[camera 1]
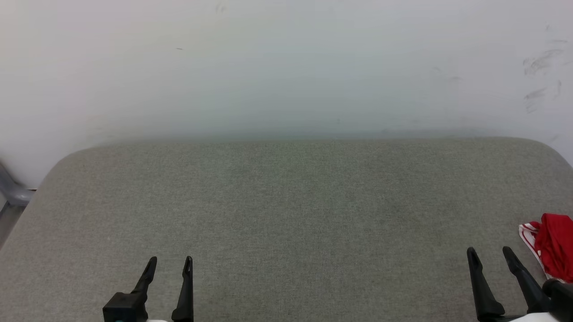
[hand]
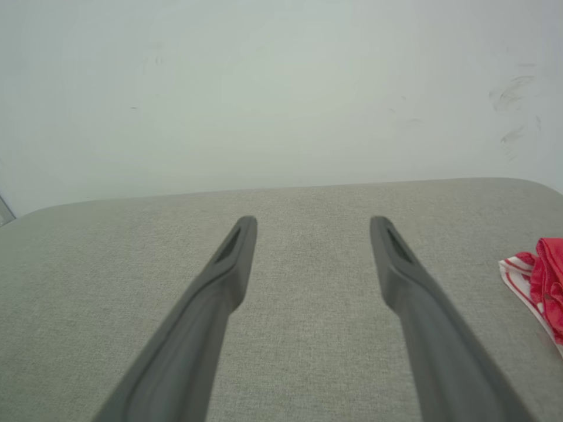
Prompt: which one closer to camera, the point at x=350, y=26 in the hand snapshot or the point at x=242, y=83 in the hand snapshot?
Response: the point at x=350, y=26 in the hand snapshot

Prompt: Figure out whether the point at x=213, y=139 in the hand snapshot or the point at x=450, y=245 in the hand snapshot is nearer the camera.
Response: the point at x=450, y=245 in the hand snapshot

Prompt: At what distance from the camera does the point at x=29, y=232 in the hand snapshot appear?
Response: 0.575 meters

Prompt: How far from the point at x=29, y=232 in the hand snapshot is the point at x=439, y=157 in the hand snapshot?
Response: 0.867 meters

